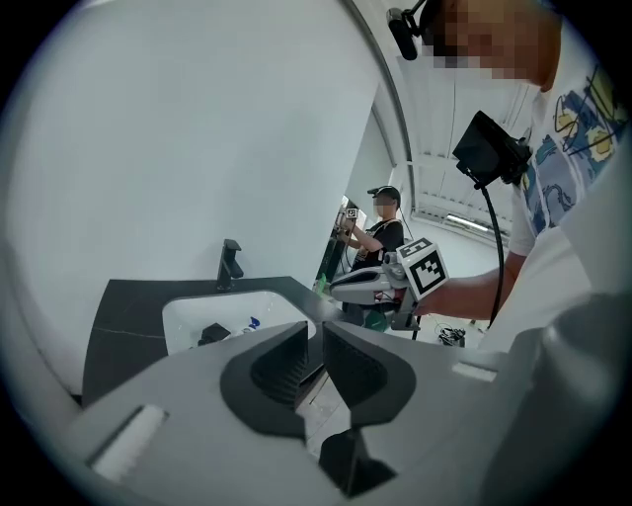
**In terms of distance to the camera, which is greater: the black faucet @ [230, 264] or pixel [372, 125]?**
pixel [372, 125]

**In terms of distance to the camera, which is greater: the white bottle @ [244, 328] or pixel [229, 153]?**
white bottle @ [244, 328]

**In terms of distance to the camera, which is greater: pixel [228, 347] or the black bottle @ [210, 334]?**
black bottle @ [210, 334]

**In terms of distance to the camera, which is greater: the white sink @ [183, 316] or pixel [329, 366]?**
white sink @ [183, 316]

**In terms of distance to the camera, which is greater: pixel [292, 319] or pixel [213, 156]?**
pixel [292, 319]

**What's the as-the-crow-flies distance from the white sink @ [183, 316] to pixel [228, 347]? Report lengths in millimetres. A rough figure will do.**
491

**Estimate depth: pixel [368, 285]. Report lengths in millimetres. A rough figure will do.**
233

